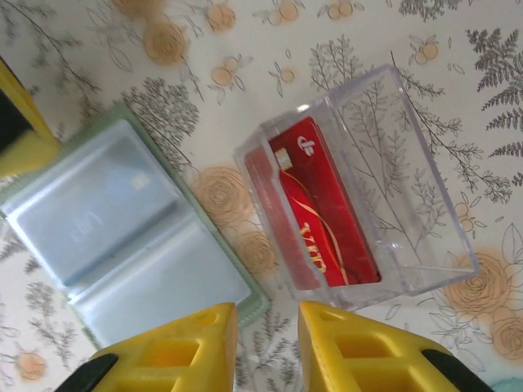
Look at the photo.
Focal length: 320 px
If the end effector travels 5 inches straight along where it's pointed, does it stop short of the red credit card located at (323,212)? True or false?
False.
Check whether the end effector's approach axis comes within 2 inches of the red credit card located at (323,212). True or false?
True.
